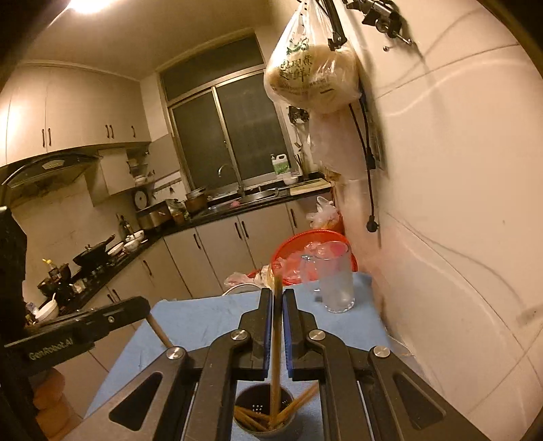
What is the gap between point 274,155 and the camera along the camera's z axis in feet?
6.325

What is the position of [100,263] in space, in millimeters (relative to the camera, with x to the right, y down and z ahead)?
(-1266, 170, 1126)

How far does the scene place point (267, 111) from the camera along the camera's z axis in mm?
1760

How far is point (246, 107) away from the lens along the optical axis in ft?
5.735

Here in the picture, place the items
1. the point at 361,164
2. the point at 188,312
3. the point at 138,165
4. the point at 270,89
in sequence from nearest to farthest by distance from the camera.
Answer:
the point at 270,89, the point at 361,164, the point at 188,312, the point at 138,165

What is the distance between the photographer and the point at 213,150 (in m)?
1.928

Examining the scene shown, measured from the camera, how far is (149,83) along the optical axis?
1.526m

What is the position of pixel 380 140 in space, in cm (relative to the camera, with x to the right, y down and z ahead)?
(25.2, -23.7, 41.0)

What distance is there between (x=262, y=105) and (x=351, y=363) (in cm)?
216.0

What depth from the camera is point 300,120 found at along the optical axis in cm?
162.7

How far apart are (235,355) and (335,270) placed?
0.366 m

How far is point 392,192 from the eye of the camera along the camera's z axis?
44.2 centimetres

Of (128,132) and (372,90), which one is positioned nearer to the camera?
(372,90)

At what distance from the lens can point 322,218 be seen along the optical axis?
121.9 cm

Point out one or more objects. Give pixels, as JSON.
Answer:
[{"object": "holder", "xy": [263, 419]}]

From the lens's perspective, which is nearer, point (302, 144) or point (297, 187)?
point (297, 187)

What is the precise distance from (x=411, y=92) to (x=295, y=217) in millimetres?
1259

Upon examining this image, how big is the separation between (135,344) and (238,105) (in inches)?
81.93
